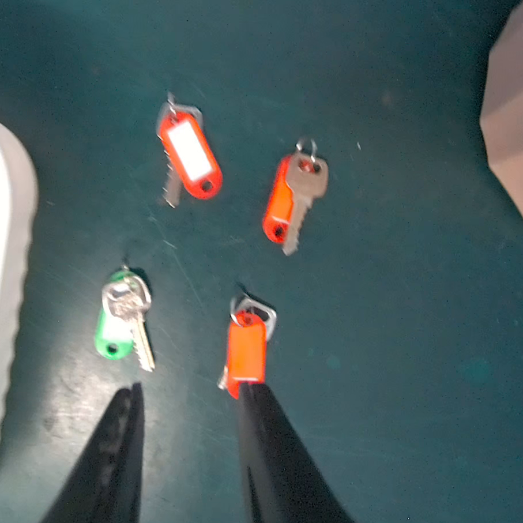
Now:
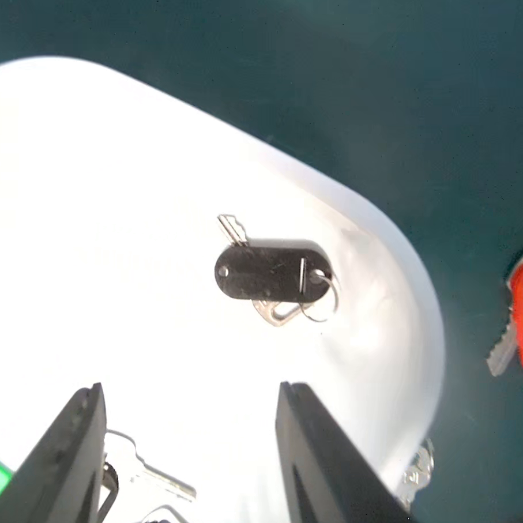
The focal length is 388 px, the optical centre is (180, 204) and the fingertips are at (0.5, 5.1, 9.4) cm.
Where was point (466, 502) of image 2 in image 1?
[189, 310]
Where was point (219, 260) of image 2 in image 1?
out of view
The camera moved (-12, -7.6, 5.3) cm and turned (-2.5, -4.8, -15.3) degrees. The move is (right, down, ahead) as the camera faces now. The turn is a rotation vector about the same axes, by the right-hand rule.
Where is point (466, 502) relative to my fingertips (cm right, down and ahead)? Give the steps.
In image 1: (189, 310)
Lens distortion: small
With the camera's turn undone = (189, 310) rotated by (2.5, 4.8, 15.3) degrees = (195, 295)
Shift in x = 195 − 466 = -271 px
Pixels from centre = 195 − 180 = 15 px
Depth = (focal length × move right − pixels from centre × move ahead) / shift = (388 × (-12) − 15 × 5.3) / (-271) = (-4656 − 79.5) / (-271) = -4735.5 / (-271) = 17.5 cm
Right of the camera ≈ 13.0 cm
Down from the camera ≈ 12.6 cm
From the fingertips = (right, down, depth) − fingertips = (13.0, 12.6, 17.5) − (0.5, 5.1, 9.4) = (12.5, 7.5, 8.1) cm
Would the fingertips close on that exact spot? no
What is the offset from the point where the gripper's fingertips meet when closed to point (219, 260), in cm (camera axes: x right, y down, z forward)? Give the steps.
In image 1: out of view, so can't triangulate
Depth ≈ 16.6 cm
Right of the camera ≈ 1.7 cm
Down from the camera ≈ 2.2 cm
From the fingertips = (right, down, depth) − fingertips = (1.7, 2.2, 16.6) − (0.5, 5.1, 9.4) = (1.2, -2.9, 7.2) cm
Would the fingertips close on that exact spot? no
